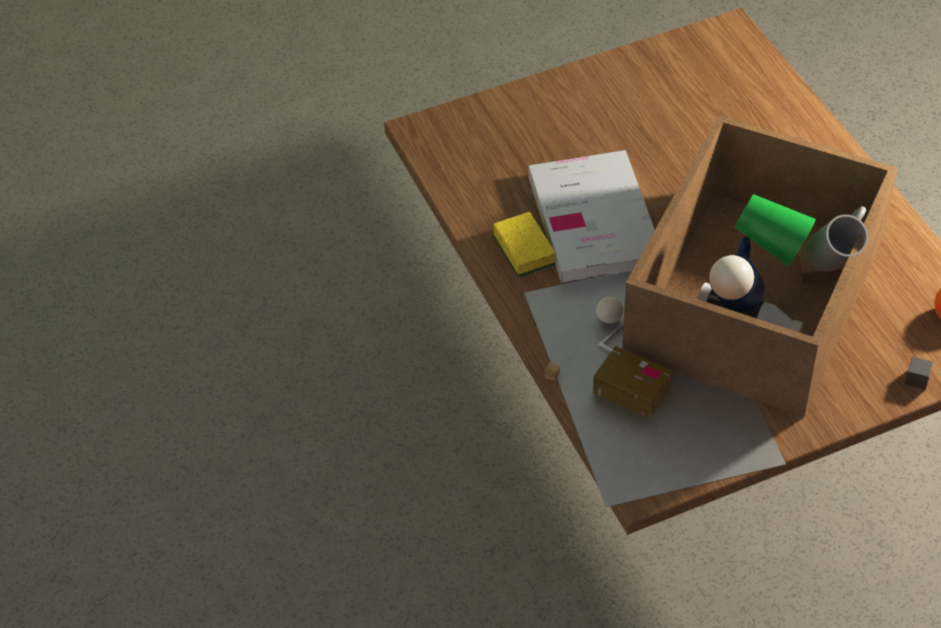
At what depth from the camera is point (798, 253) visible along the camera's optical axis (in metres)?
2.878

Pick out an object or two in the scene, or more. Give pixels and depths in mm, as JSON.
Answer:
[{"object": "block", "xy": [918, 373], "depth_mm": 2708}, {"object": "book", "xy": [592, 214], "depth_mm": 2951}]

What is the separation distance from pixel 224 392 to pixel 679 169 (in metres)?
1.061

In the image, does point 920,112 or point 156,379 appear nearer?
point 156,379

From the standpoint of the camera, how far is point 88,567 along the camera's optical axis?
327.9 centimetres

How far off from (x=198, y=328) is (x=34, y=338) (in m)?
0.335

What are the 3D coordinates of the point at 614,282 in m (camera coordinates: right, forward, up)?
(0.234, 2.887, 0.051)

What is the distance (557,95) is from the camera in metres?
3.187

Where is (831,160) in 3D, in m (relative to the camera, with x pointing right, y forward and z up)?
(0.577, 2.837, 0.245)

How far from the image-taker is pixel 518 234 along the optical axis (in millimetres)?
2923

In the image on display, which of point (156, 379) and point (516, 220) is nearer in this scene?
point (516, 220)

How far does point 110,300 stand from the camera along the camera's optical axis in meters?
3.709

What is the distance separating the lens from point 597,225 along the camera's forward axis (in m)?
2.935

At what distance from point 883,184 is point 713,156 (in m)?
0.281

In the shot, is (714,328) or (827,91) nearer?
(714,328)

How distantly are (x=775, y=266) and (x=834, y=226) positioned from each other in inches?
6.59

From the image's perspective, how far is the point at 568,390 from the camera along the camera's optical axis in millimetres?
2745

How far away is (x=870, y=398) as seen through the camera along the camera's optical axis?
2.719m
